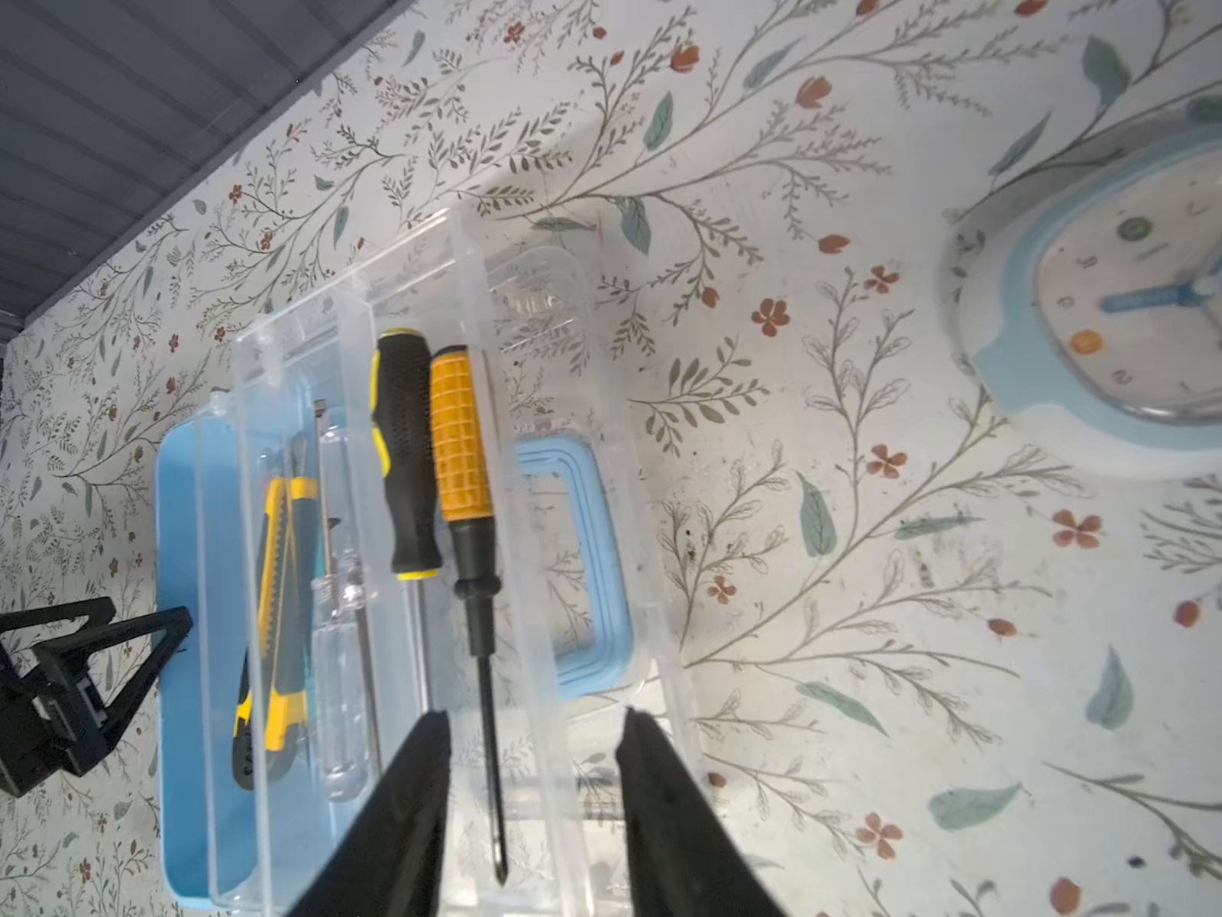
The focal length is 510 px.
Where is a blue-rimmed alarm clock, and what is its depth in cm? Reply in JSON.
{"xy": [1138, 318], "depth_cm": 16.8}
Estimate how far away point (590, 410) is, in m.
0.286
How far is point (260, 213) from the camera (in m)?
0.456
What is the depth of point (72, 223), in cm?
59.7
